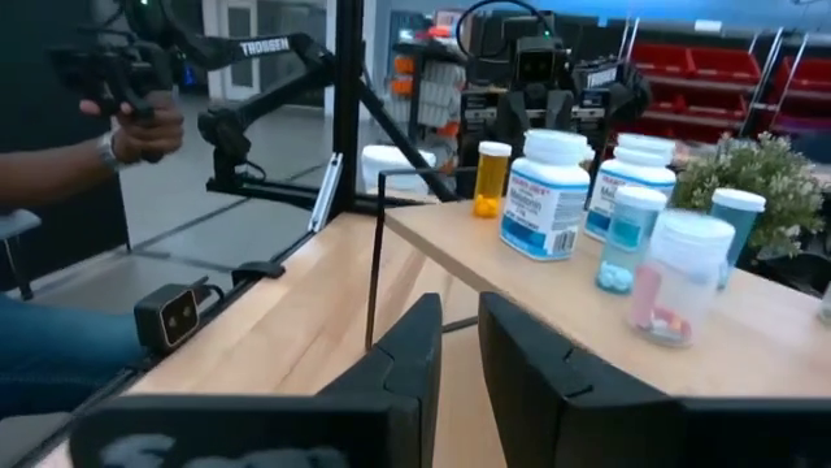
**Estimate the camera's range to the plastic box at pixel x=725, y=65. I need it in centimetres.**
356 centimetres.

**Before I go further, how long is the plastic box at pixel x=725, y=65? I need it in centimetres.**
54 centimetres.

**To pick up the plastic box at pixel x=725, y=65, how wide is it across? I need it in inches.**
10 inches.

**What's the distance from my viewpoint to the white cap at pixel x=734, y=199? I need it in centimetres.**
25 centimetres.

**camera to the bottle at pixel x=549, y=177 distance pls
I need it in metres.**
0.26 metres.

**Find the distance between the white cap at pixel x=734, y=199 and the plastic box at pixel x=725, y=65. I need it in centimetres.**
436 centimetres.

